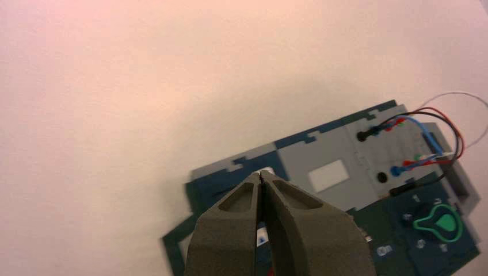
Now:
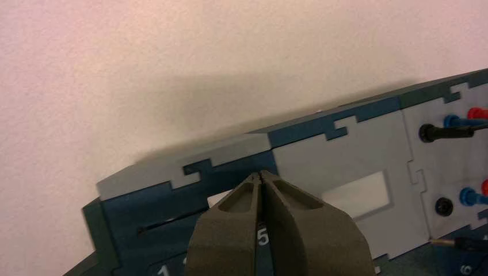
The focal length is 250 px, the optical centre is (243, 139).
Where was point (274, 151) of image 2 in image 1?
[278, 150]
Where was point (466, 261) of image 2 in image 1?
[407, 211]
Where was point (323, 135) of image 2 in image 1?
[303, 141]
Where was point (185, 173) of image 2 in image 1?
[234, 164]
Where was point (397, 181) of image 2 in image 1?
[350, 164]
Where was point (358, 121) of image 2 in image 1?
[320, 133]
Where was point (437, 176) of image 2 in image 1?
[373, 160]
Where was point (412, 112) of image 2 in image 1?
[350, 126]
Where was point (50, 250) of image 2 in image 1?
[140, 242]
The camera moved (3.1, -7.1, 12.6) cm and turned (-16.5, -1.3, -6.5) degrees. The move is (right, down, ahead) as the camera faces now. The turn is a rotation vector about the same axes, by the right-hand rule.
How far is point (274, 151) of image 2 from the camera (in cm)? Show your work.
Same point in image 1: (278, 150)
Lens distortion: small
Corrected for the turn = (278, 150) rotated by (16.5, 1.3, 6.5) degrees = (288, 81)
Shift in y = 81 − 151 = -70 px
Pixels from centre = 81 − 139 = -58 px
Depth = (focal length × move down − pixels from centre × move ahead) ÷ shift = (250 × (-7.1) − (-58) × 12.6) ÷ (-70) = (-1775 − (-730.8)) ÷ (-70) = -1044.2 ÷ (-70) = 14.9 cm
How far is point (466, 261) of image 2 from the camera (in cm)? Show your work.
Same point in image 1: (407, 211)
Lens distortion: small
Corrected for the turn = (407, 211) rotated by (16.5, 1.3, 6.5) degrees = (402, 155)
Shift in y = 155 − 261 = -106 px
Pixels from centre = 155 − 139 = 16 px
Depth = (focal length × move down − pixels from centre × move ahead) ÷ shift = (250 × (-7.1) − 16 × 12.6) ÷ (-106) = (-1775 − 201.6) ÷ (-106) = -1976.6 ÷ (-106) = 18.6 cm
